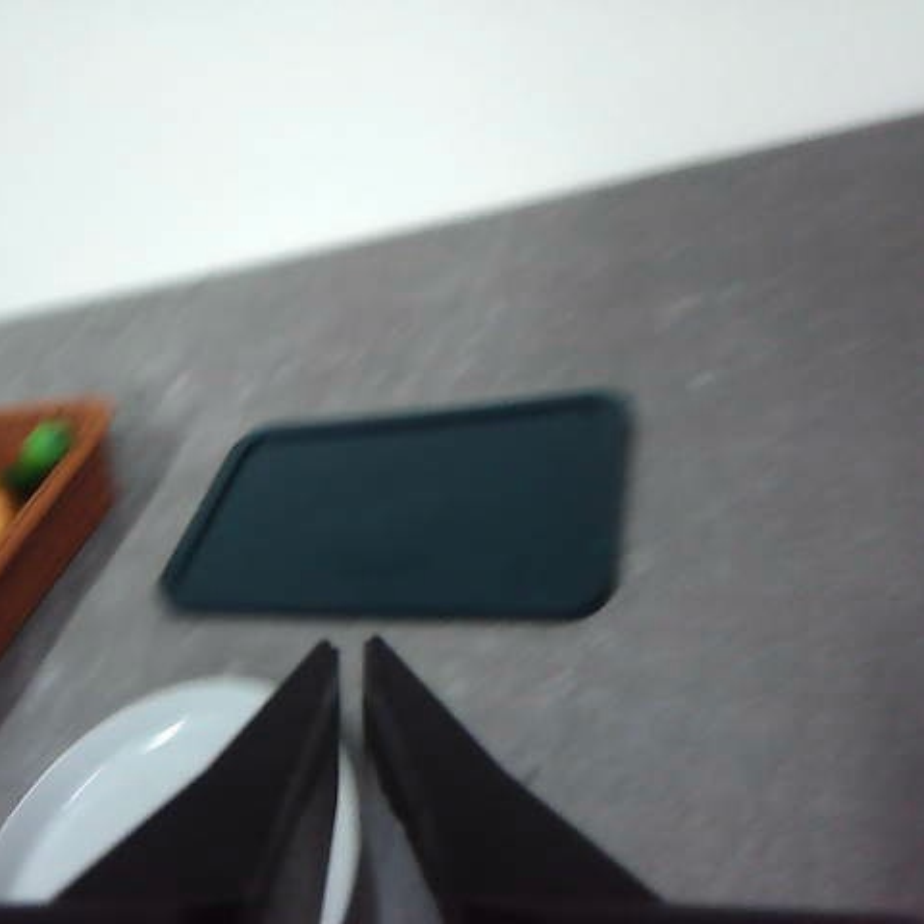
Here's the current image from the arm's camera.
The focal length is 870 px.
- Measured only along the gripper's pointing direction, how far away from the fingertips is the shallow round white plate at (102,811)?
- I'd say 0.22 m.
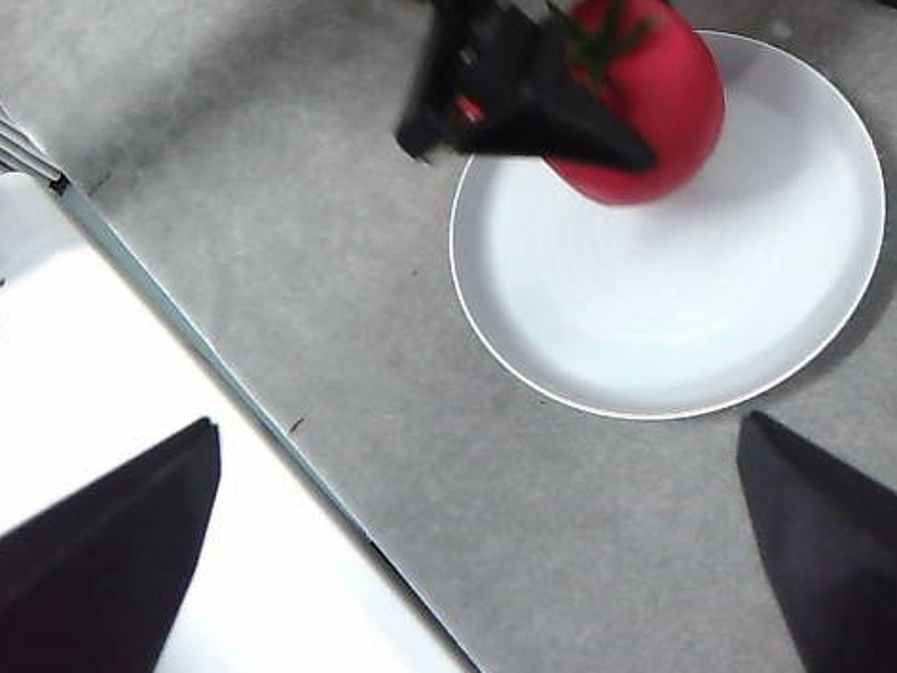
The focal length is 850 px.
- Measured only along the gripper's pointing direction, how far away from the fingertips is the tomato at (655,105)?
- I'd say 0.21 m.
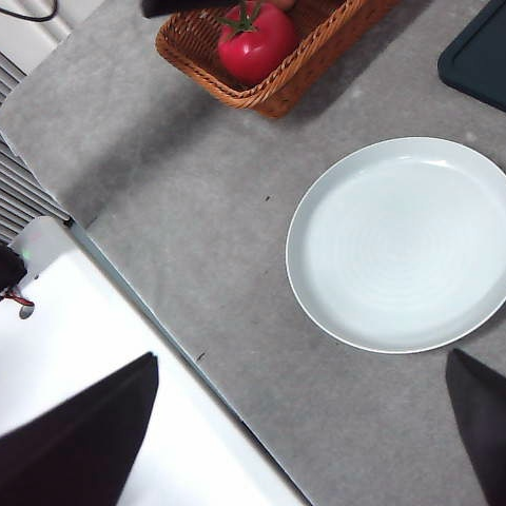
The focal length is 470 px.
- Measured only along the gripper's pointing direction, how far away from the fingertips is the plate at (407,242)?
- I'd say 0.25 m.
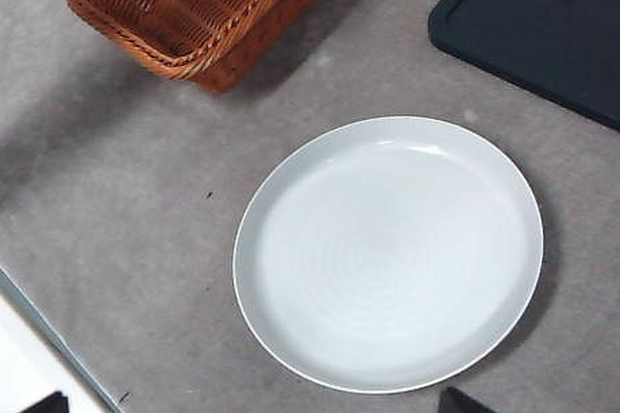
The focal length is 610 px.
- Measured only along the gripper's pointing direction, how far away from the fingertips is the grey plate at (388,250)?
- I'd say 0.25 m.
